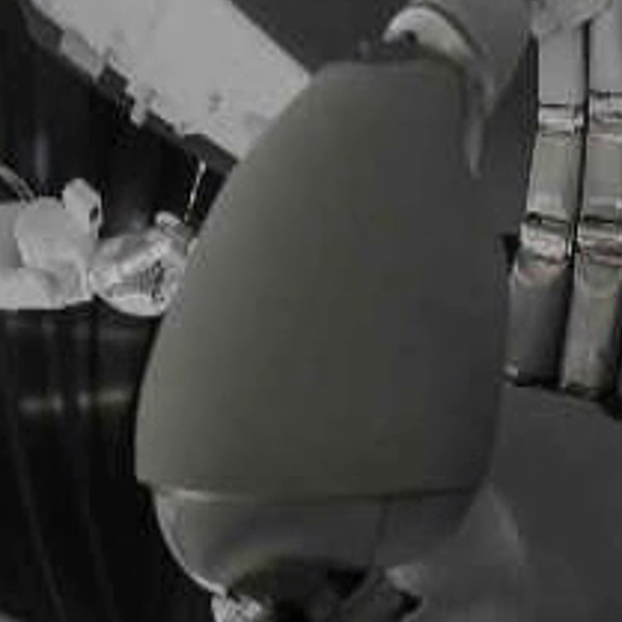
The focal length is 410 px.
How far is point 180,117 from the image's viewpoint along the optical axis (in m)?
0.535

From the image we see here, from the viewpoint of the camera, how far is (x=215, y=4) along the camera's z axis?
0.807ft

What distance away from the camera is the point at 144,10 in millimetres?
306

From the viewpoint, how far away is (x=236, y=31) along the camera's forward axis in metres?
0.266

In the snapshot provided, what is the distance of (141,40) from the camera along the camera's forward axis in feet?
1.212
